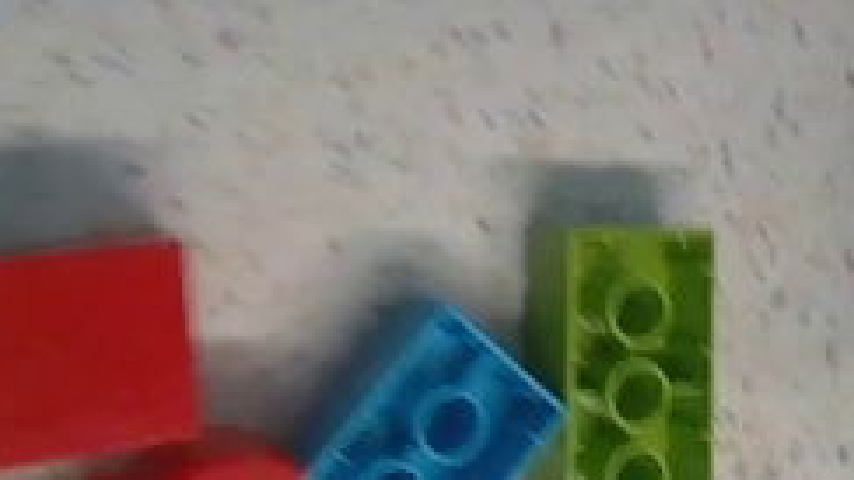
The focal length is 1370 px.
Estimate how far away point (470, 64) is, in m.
0.271
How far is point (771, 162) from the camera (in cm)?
30.1
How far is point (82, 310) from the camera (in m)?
0.209
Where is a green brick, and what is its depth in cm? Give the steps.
Position in the image: (617, 292)
Opposite edges: (565, 399), (712, 399)
Apparent size = 712 - 565 = 147 px
Real size ~ 3.0 cm
Distance = focal length * real size / apparent size = 1370 * 3.0 / 147 = 28.0 cm
